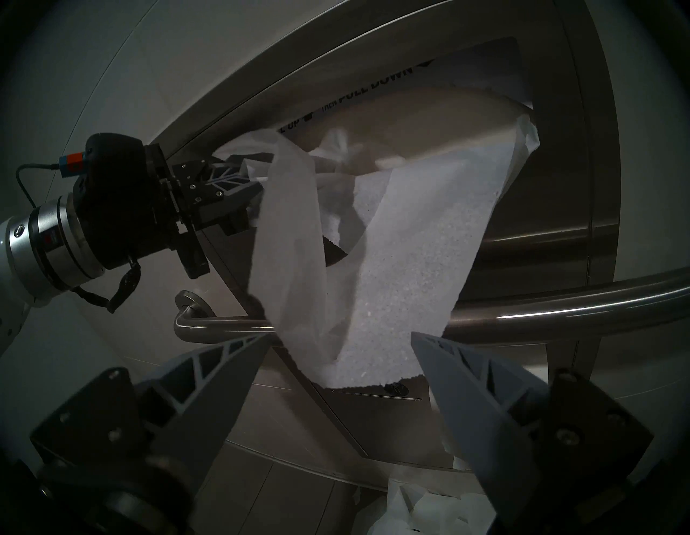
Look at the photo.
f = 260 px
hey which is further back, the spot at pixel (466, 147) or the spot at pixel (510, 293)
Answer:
The spot at pixel (510, 293)
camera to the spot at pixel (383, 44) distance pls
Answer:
Around 0.16 m
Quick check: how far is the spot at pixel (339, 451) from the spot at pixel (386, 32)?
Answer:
Around 0.83 m
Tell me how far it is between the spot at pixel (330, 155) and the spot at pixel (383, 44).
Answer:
Around 0.10 m
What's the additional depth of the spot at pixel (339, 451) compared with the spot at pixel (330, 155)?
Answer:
Around 0.43 m
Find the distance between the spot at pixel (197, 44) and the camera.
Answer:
Around 0.19 m
